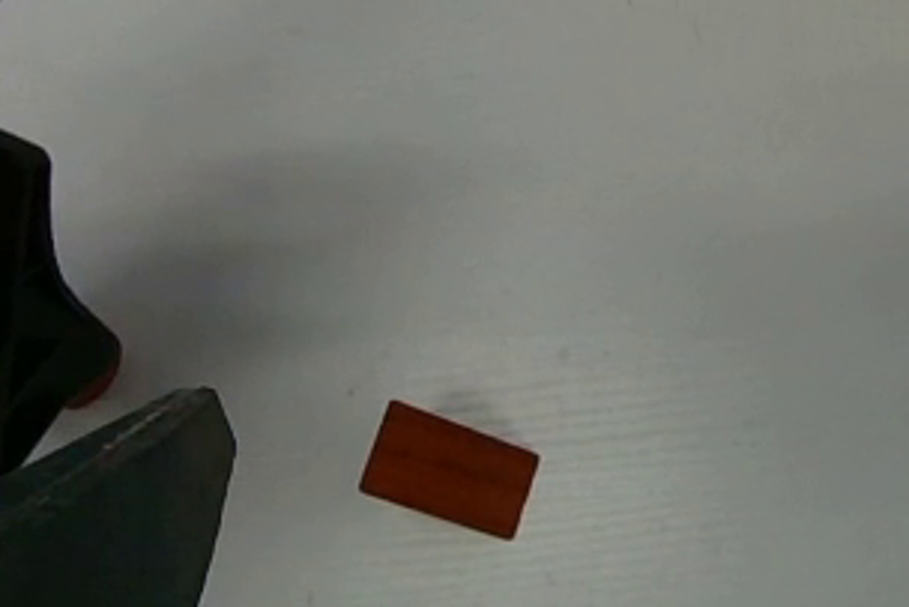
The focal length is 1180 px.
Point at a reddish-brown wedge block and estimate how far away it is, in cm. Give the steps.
Pixel: (444, 467)
Edge pixels: (435, 516), (464, 429)
Apparent span = √((464 - 435)² + (516 - 429)²) = 92 px
Real span ≈ 2.8 cm
Depth = focal length · real span / apparent span = 1180 · 2.8 / 92 = 35.9 cm
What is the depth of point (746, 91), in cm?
41.1
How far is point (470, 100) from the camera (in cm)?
42.4
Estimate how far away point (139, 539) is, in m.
0.121
